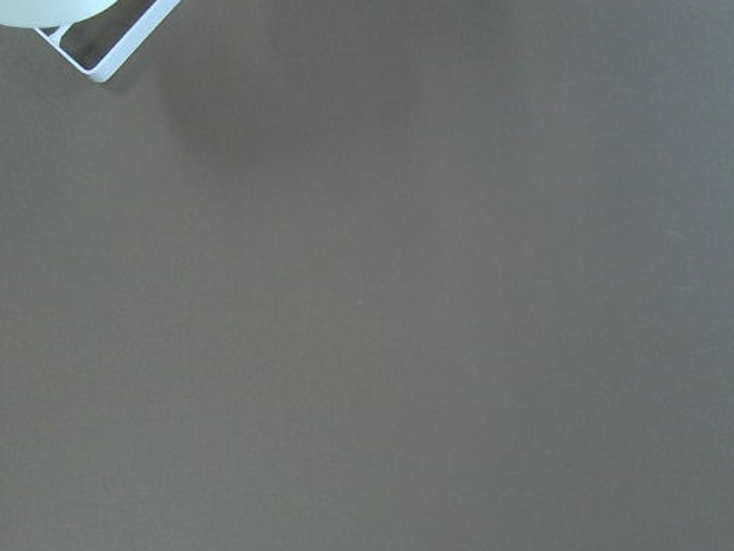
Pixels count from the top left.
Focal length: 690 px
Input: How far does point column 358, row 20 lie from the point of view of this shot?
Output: Estimated at 0.361 m.
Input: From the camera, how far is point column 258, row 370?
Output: 0.354 m, roughly.
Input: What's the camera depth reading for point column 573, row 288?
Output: Around 0.349 m.
